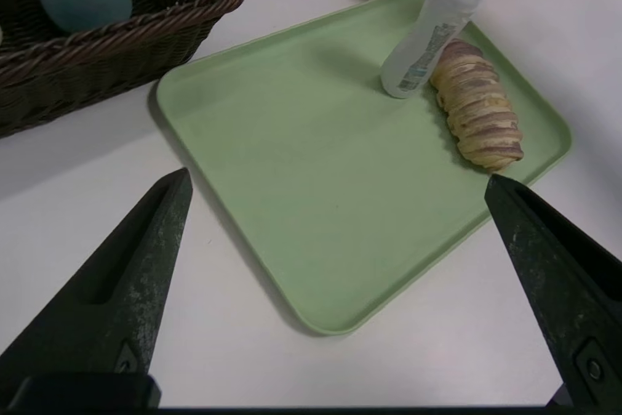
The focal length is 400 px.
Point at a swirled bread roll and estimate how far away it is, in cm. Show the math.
Position in the image: (472, 95)
Edge pixels: (447, 118), (504, 92)
Apparent size = √((504 − 447)² + (118 − 92)²) = 63 px
Physical size ≈ 6.1 cm
Depth = focal length × physical size ÷ apparent size = 400 × 6.1 ÷ 63 = 38.7 cm
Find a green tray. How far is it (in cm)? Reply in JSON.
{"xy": [346, 185], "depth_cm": 35.4}
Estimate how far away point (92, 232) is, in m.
0.291
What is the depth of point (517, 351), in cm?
32.8
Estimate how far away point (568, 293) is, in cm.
8.5
